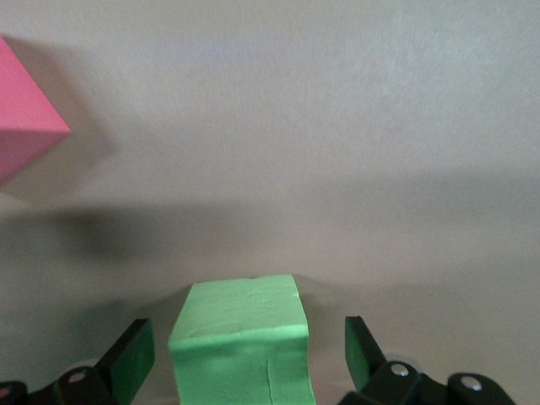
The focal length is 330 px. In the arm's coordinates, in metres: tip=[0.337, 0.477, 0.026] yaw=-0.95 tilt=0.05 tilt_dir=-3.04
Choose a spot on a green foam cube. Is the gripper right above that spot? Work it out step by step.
Green foam cube: at (241, 347)
Spot straight below the gripper: (250, 322)
Error right in the image ≈ -0.001 m
Error up in the image ≈ 0.008 m, ignoring height (the point only appears below the landing spot because of the viewpoint)
Image right, in the arm's axes = (cos(yaw), sin(yaw)) = (cos(-0.95), sin(-0.95)) = (0.582, -0.813)
Image up, in the arm's axes = (-sin(yaw), cos(yaw)) = (0.813, 0.582)
Move = error right × image right + error up × image up = -0.001 × (0.582, -0.813) + 0.008 × (0.813, 0.582) = (0.006, 0.005) m
New position = tip + move = (0.337, 0.477) + (0.006, 0.005) = (0.343, 0.482) m
Distance to move = √(0.006² + 0.005²) = 0.008 m
Lined up (within 0.02 m)? 0.008 < 0.02, so yes
